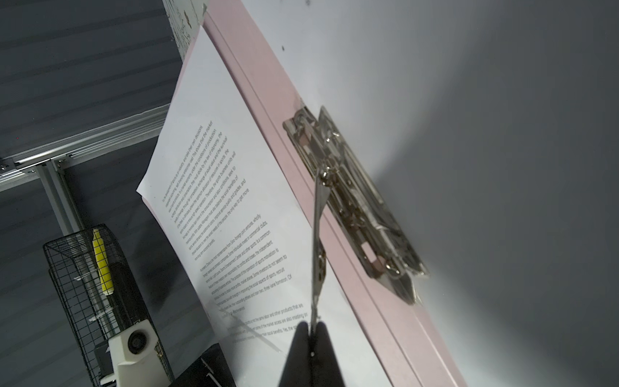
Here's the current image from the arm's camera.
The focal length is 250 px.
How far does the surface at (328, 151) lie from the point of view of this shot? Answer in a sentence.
I'd say 3.9 in.

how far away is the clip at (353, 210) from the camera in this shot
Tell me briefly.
Close to 3.9 in.

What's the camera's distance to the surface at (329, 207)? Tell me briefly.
Around 4.3 in.

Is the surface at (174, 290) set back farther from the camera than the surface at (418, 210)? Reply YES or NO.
YES

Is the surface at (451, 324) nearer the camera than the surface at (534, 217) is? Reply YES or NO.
NO

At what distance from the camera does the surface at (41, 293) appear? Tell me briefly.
About 20.9 in.

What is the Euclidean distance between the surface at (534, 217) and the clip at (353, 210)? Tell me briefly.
About 2.3 in apart.

